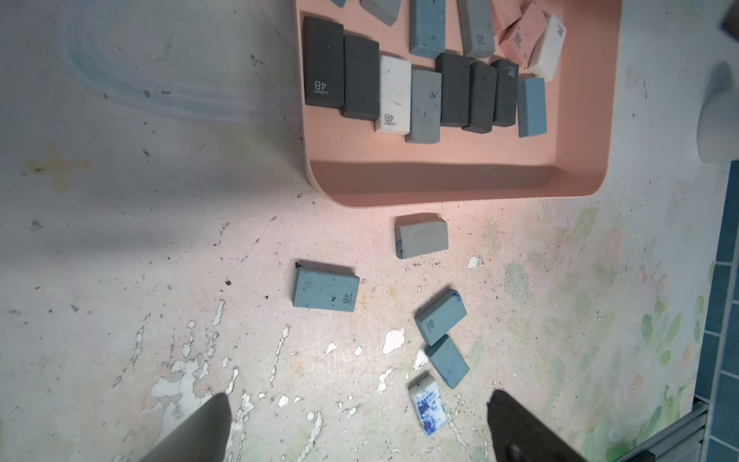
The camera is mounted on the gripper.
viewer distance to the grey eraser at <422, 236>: 0.210 m
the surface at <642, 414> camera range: 0.413 m
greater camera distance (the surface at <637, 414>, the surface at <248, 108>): The surface at <637, 414>
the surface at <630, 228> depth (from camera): 0.352 m
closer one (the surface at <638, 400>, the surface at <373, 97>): The surface at <373, 97>
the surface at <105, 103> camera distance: 0.132 m
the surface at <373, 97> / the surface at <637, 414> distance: 0.584 m
